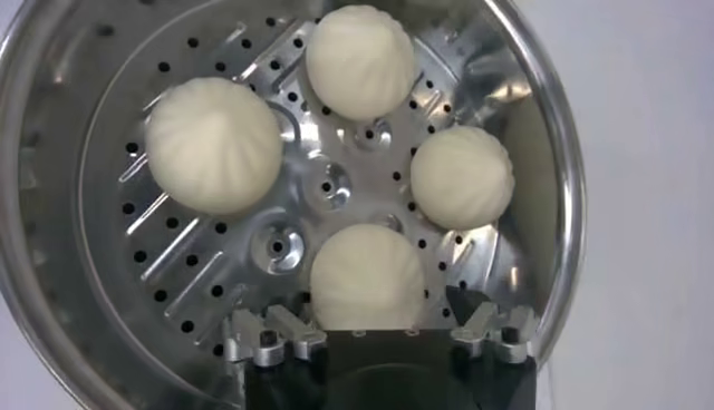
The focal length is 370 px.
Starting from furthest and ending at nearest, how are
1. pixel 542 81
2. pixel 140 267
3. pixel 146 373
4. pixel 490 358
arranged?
pixel 542 81 > pixel 140 267 > pixel 146 373 > pixel 490 358

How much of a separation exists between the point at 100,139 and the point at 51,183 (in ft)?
0.14

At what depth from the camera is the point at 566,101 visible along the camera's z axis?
0.754 ft

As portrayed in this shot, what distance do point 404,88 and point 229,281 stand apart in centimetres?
16.2

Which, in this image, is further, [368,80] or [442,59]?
[442,59]

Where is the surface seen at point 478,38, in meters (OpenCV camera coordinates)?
(0.081, -0.119, 0.250)

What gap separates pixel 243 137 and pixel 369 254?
102mm

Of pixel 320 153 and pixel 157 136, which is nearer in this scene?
pixel 157 136

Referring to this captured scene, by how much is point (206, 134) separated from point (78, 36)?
0.233 ft

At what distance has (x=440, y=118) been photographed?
276mm

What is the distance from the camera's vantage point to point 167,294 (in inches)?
8.22

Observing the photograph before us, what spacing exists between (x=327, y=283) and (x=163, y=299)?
9.5cm

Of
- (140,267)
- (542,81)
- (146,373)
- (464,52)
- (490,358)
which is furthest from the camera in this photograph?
(464,52)

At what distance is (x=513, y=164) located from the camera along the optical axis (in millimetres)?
259

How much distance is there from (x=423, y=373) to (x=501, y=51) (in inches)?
8.34

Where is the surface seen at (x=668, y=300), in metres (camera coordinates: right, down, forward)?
(0.290, 0.083, 0.342)

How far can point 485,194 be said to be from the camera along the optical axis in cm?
23.3

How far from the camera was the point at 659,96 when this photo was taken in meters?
0.36

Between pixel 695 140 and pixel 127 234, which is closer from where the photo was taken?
pixel 127 234

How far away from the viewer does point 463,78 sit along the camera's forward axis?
0.27 m

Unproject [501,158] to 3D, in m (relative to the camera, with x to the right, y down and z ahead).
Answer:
(0.091, -0.034, 0.237)

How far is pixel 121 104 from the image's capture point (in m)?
0.21

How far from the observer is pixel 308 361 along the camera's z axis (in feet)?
0.48
